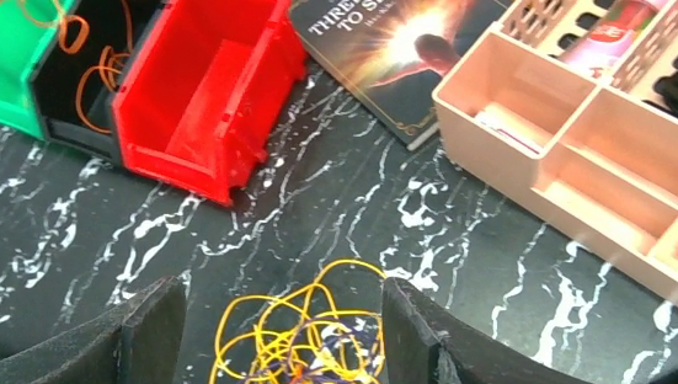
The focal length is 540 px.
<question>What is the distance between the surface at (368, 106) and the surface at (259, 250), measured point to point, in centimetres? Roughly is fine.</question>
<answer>16 centimetres</answer>
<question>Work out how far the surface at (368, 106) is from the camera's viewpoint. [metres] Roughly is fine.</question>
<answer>0.47 metres</answer>
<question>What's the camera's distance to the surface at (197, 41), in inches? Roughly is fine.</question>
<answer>20 inches</answer>
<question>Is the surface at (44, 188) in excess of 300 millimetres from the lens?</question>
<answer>yes</answer>
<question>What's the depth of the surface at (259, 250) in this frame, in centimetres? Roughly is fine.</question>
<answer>46 centimetres</answer>
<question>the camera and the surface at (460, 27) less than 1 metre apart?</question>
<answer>yes</answer>
